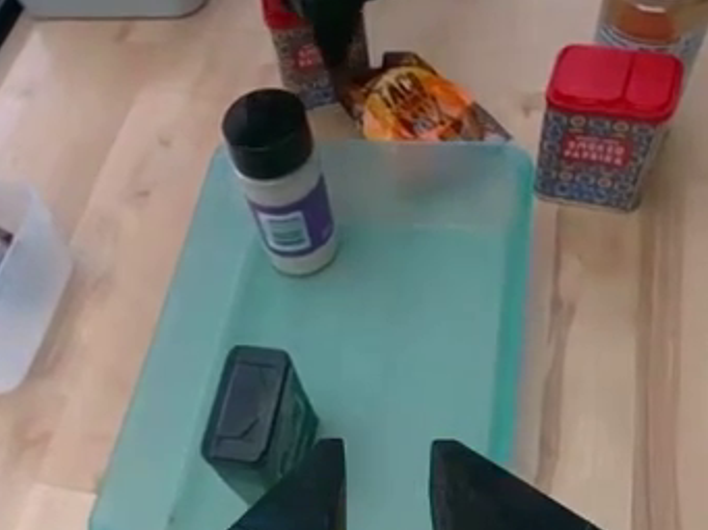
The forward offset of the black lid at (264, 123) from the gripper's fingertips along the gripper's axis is 26 cm.
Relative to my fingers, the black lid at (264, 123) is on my left.
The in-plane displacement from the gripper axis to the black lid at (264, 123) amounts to 4 cm to the left and 5 cm up.
